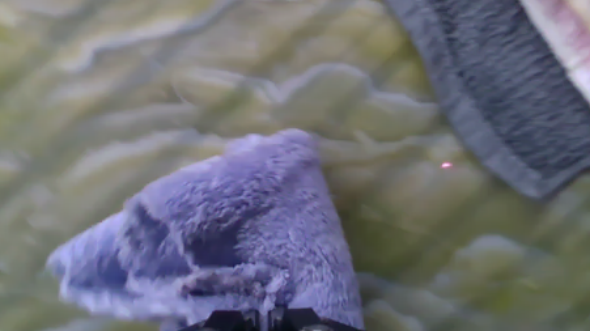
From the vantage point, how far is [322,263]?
0.216 meters

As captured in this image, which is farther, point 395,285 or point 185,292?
point 395,285

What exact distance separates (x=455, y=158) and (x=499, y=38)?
0.201 ft

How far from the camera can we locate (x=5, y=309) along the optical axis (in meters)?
0.296

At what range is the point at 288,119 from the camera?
0.963 ft

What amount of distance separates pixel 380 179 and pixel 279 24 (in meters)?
0.092

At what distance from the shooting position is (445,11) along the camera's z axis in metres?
0.287

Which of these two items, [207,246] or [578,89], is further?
[578,89]

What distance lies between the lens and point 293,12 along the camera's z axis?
0.950 ft

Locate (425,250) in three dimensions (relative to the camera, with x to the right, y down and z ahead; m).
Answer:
(0.066, 0.043, 0.301)

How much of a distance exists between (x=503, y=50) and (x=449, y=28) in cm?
2.8

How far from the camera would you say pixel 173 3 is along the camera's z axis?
28.7 centimetres

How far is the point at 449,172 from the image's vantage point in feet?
0.978

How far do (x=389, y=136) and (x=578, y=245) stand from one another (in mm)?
109

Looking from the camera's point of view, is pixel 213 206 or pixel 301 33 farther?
pixel 301 33

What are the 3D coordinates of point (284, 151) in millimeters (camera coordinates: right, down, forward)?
(-4, -6, 228)

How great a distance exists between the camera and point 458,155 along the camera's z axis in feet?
0.977

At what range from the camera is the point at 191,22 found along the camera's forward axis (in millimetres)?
288

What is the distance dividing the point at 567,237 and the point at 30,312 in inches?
10.70

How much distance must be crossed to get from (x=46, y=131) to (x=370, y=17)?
0.170 metres

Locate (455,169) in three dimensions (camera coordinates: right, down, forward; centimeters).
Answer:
(8.0, 0.2, 29.8)
